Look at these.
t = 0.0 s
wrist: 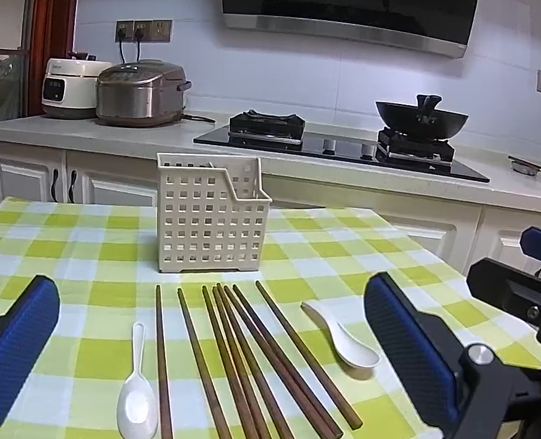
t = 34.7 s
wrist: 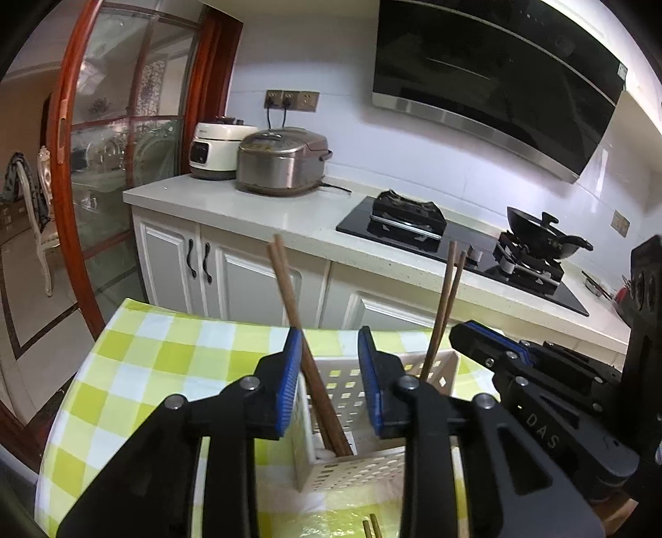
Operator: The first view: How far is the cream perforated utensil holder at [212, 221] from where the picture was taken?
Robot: 47.0 cm
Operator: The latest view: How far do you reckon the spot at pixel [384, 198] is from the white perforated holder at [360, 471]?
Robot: 66.1 cm
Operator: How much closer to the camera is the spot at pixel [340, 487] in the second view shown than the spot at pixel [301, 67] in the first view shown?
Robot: 111.2 cm
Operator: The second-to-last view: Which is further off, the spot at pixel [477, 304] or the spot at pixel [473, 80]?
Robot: The spot at pixel [473, 80]
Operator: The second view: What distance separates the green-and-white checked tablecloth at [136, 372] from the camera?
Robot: 25.9 cm
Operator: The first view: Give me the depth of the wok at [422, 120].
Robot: 93.8 cm
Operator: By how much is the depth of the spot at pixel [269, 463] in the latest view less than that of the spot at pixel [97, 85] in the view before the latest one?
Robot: 82.1 cm
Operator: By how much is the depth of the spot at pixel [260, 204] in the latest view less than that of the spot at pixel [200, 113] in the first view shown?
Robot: 71.8 cm
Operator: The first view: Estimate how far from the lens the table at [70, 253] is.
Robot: 47.7 cm
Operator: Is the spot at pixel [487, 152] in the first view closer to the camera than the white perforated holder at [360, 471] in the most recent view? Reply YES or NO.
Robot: NO
